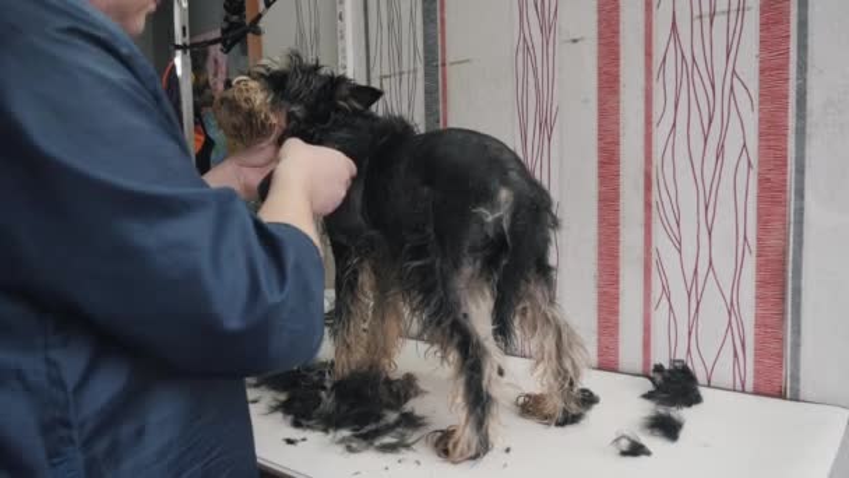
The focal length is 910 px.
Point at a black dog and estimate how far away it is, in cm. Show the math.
Pixel: (434, 252)
Edges: (295, 53), (552, 422)
Size in the image = sqrt((552 - 295)^2 + (422 - 53)^2) = 450 px
Physical size: about 52.0 cm
Depth = focal length * physical size / size in the image = 910 * 52.0 / 450 = 105.2 cm
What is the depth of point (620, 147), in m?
1.275
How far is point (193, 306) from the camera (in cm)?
67.5
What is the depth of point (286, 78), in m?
1.129
